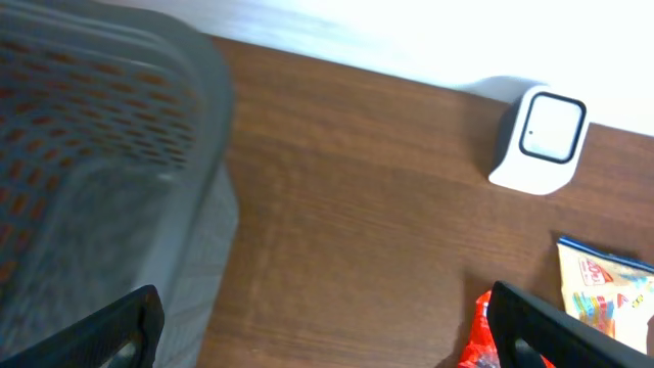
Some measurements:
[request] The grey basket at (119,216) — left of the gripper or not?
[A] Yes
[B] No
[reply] [A]
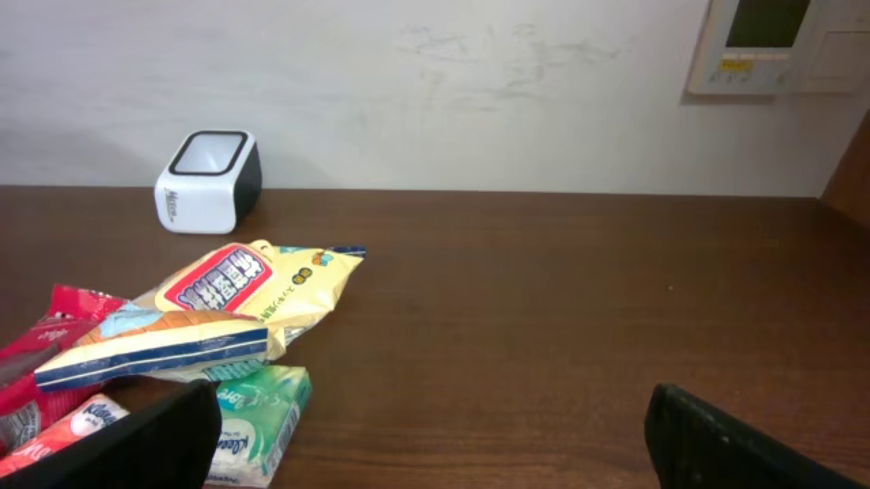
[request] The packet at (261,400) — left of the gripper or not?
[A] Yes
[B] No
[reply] [A]
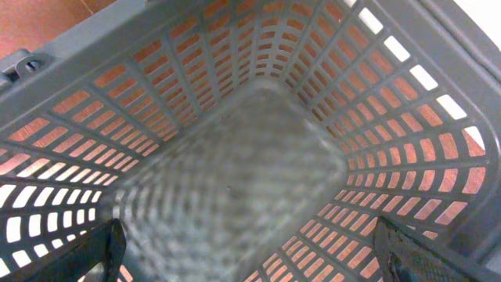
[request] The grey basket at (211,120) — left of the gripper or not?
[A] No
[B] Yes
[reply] [B]
